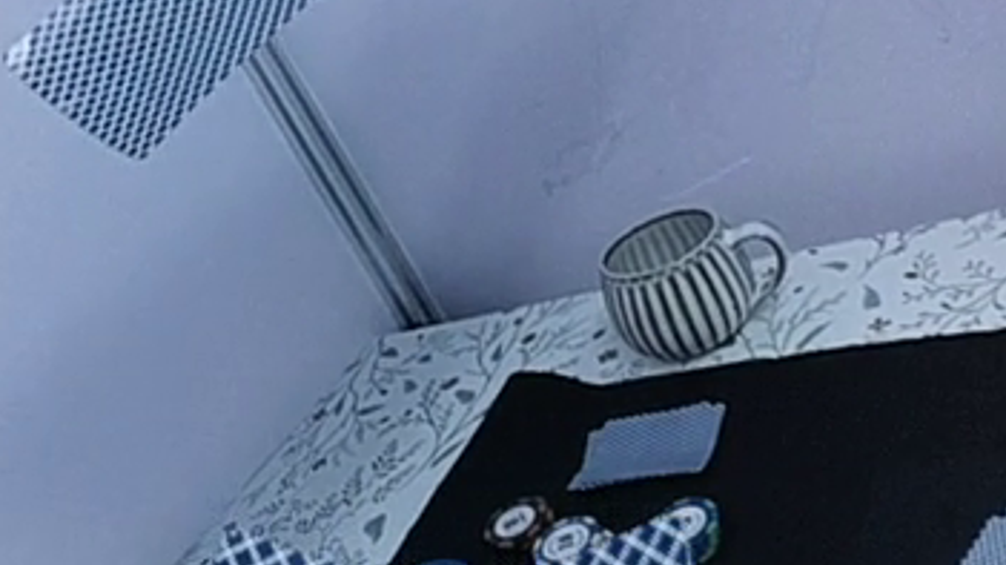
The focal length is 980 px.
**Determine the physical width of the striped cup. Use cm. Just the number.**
12.5

